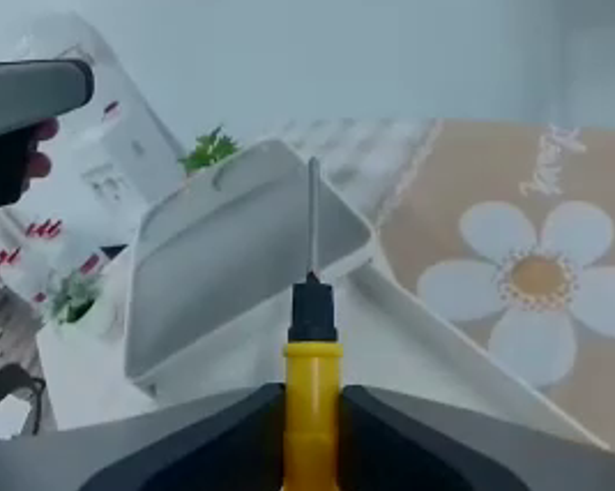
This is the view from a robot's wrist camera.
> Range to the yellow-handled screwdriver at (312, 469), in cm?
Around 9.6 centimeters.
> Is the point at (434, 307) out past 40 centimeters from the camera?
No.
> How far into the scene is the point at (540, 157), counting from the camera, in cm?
It's about 31.8 centimeters away.
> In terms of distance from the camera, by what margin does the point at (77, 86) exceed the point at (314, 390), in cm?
Just about 4.1 centimeters.
